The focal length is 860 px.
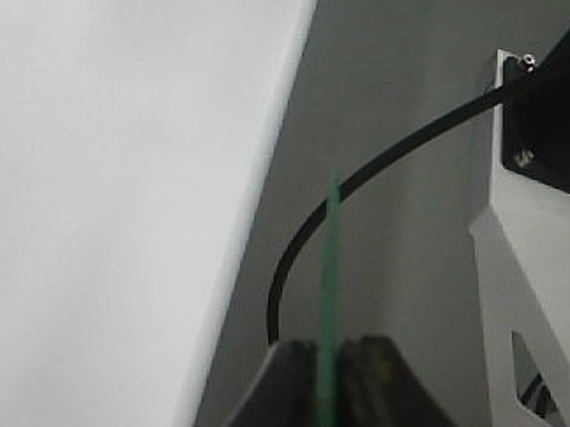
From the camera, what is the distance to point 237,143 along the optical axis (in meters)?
0.36

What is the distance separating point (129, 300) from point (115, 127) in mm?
77

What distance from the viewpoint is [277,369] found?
4.62 inches

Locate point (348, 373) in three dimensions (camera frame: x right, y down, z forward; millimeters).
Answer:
(8, 20, 110)

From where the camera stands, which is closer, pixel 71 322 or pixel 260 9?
pixel 71 322

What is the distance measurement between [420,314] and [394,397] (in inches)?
41.90

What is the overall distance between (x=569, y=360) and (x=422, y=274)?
2.639 ft

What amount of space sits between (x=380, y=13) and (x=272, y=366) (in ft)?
4.57

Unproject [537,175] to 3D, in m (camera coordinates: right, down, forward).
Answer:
(0.121, -0.018, 0.408)

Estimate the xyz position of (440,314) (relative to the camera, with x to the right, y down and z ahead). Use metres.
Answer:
(0.208, 0.136, 1.154)

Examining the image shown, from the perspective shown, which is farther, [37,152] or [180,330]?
[37,152]

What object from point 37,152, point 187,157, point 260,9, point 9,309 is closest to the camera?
point 9,309

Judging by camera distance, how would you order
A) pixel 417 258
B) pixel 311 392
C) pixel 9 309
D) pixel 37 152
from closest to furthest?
1. pixel 311 392
2. pixel 9 309
3. pixel 37 152
4. pixel 417 258

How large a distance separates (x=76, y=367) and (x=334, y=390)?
19.0cm

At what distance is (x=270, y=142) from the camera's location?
373 mm

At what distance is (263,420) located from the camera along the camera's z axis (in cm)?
10.1

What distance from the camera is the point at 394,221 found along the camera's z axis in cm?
121.9

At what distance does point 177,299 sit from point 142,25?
0.14 meters

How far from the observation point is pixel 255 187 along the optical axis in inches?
13.93

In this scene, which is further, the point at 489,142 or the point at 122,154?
the point at 489,142

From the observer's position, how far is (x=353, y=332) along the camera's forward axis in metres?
1.11

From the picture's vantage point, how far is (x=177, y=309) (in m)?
0.31

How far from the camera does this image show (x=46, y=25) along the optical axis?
363mm
